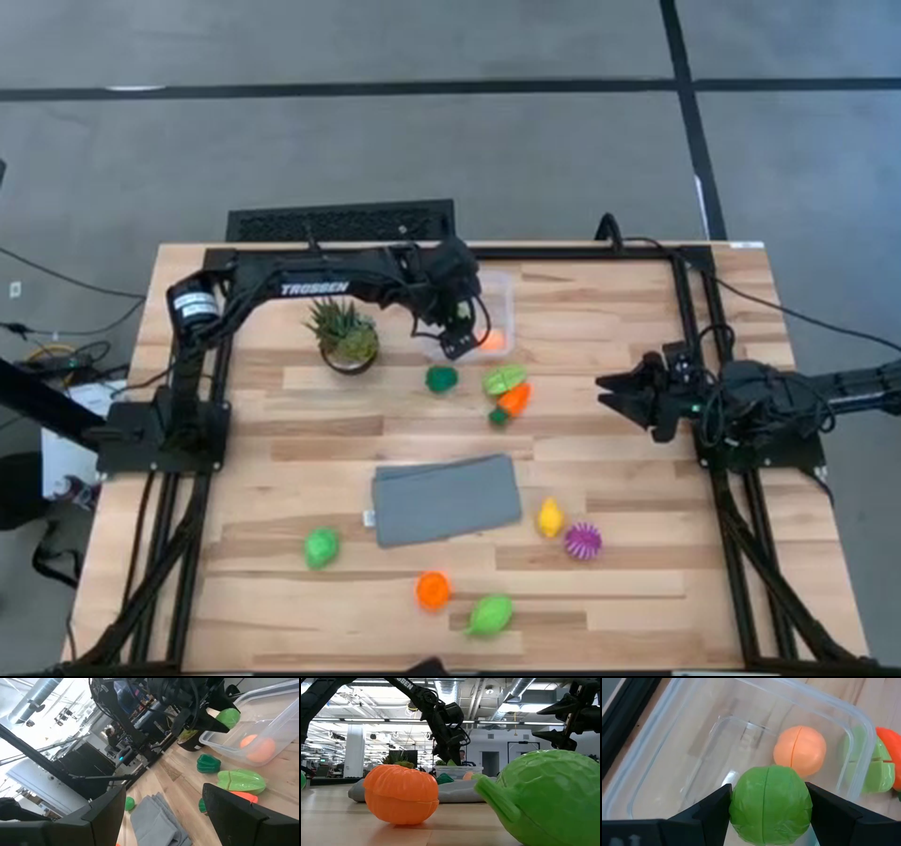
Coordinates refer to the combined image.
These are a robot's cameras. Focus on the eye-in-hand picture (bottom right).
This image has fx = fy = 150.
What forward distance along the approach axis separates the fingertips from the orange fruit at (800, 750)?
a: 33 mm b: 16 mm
a
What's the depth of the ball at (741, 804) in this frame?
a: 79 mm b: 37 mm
a
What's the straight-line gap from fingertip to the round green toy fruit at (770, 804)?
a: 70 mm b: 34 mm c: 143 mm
b
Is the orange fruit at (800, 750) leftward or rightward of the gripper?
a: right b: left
a
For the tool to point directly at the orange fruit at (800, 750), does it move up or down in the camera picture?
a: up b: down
a
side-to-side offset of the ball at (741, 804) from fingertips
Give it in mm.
left by 16 mm
